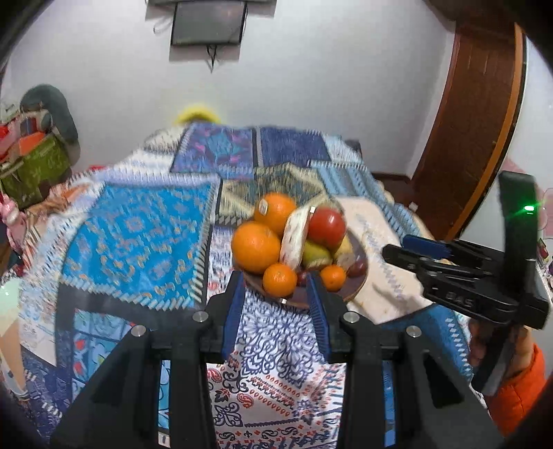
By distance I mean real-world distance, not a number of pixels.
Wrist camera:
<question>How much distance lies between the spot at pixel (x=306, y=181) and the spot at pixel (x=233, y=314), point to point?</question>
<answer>42.9 centimeters</answer>
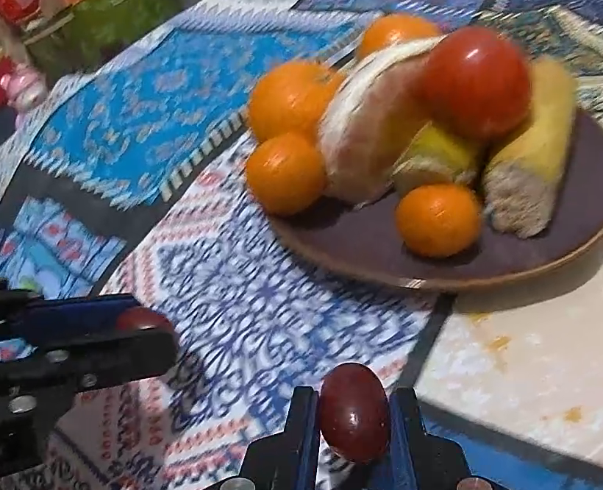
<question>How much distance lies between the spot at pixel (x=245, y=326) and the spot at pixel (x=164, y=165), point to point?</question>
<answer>16.2 centimeters</answer>
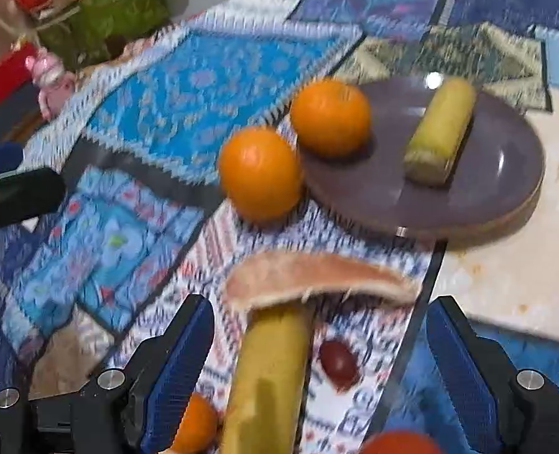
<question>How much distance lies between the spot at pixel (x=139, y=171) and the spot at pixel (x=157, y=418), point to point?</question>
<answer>30.7 centimeters</answer>
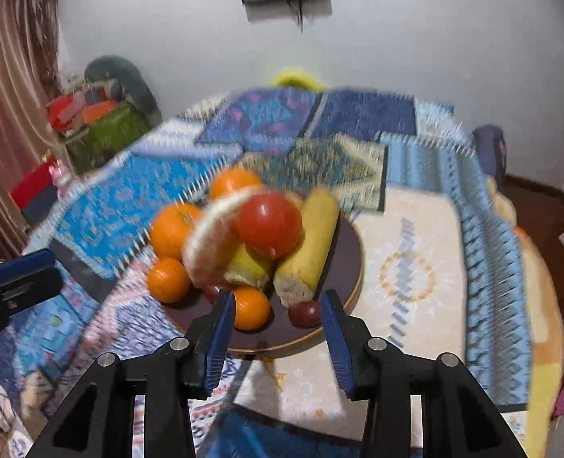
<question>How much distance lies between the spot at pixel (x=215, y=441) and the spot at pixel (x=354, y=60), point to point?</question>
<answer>135.0 centimeters</answer>
